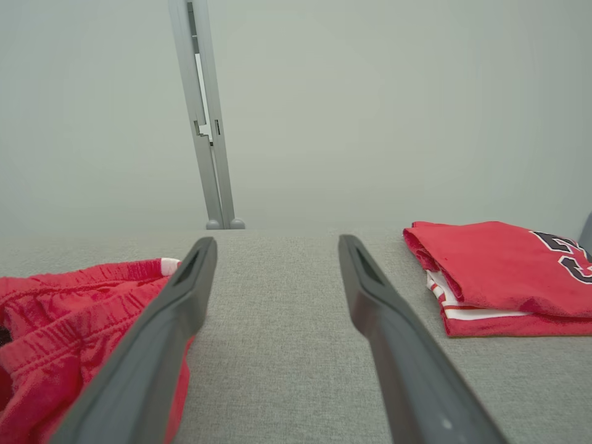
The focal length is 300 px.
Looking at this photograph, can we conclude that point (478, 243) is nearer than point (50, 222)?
Yes

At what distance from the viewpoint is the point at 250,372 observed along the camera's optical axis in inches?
9.57

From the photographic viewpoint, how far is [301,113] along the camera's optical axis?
705 mm

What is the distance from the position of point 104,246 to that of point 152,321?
0.451 metres

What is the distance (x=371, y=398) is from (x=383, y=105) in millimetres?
628

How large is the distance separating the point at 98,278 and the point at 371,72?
2.174 ft

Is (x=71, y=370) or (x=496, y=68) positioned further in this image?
(x=496, y=68)

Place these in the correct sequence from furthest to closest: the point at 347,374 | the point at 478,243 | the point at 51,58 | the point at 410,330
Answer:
the point at 51,58 → the point at 478,243 → the point at 347,374 → the point at 410,330

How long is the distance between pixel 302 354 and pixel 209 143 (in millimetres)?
607

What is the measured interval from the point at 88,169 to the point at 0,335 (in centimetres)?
74.7

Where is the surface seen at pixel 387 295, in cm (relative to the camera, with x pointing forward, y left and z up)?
(8.3, -2.4, -1.9)

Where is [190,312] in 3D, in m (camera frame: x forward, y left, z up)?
(0.084, 0.030, -0.026)

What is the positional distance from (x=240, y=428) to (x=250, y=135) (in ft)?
2.078

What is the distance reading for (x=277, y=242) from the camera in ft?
1.438

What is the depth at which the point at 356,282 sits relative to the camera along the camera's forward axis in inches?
3.48

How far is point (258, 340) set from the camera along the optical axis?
0.272 metres

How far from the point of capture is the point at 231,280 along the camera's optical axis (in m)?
0.351

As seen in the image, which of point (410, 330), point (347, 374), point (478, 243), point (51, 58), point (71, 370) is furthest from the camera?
point (51, 58)

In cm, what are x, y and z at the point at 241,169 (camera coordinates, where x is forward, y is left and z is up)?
(76.6, 13.9, 13.4)

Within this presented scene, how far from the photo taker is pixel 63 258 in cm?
41.2

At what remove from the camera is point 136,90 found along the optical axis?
26.69 inches

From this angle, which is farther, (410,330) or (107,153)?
(107,153)

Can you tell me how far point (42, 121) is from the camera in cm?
70.1
